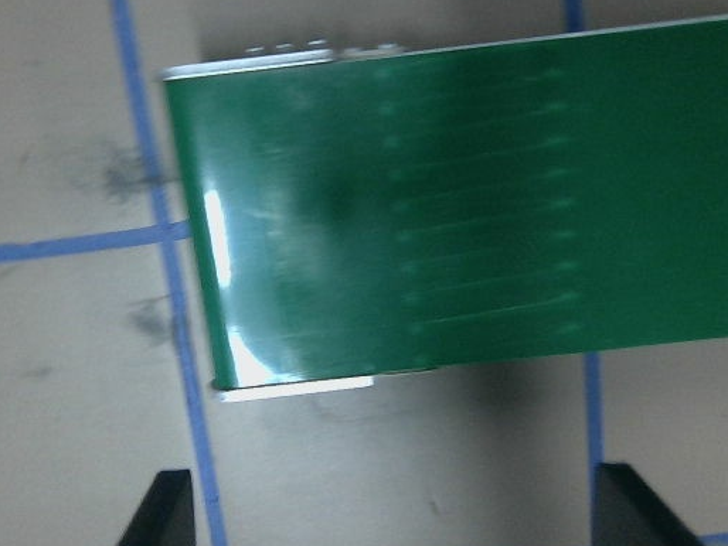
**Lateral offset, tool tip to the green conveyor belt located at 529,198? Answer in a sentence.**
The TCP must translate sideways to align with the green conveyor belt located at 529,198, by 78 millimetres to the right.

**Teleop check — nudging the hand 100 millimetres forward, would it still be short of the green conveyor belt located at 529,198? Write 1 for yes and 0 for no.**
1

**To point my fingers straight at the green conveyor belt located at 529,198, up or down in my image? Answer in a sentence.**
From the wrist cam's viewpoint, getting the tool on the green conveyor belt located at 529,198 means going up.

